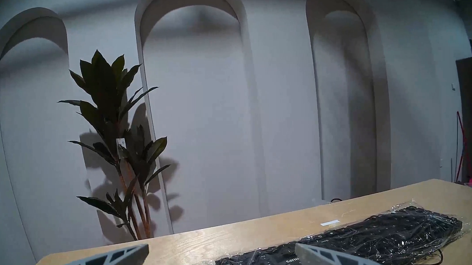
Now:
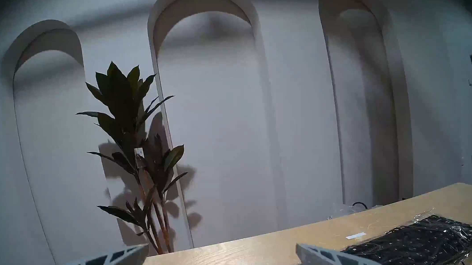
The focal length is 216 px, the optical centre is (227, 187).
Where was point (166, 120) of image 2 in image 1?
[149, 111]
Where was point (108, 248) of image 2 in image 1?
[88, 240]
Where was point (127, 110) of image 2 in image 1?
[110, 99]
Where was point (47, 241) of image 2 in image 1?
[26, 232]
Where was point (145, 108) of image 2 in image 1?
[129, 99]
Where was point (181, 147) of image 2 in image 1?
[164, 139]
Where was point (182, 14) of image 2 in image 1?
[170, 7]
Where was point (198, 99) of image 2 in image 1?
[183, 91]
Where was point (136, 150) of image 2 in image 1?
[118, 141]
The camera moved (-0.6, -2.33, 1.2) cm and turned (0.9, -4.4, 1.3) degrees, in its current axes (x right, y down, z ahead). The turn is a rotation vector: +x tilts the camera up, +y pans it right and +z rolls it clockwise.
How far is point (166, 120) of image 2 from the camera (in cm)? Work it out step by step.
Match in image 1: (149, 111)
Lens distortion: small
Without the rotation = (149, 111) rotated by (-0.9, 4.4, -1.3) degrees = (166, 118)
Parallax in y = 118 - 120 = -2 px, too small to triangulate
Depth by eye: about 167.8 cm
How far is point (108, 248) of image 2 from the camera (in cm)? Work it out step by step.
Match in image 1: (88, 240)
Lens distortion: too large to triangulate
Depth by eye: about 184.7 cm
